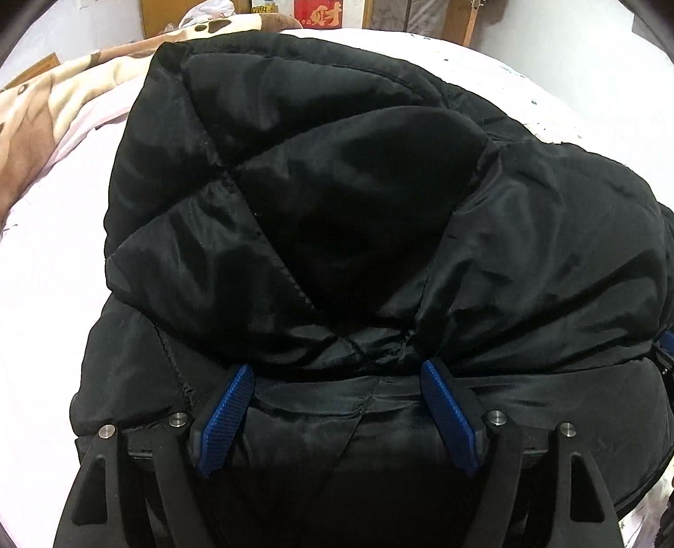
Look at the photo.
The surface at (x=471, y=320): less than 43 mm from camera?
No
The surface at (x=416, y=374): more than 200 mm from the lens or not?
No
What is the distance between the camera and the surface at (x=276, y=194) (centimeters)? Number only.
9.2
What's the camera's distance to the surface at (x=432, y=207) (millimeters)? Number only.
96
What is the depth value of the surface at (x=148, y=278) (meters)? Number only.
0.099
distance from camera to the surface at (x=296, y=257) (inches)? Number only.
4.0
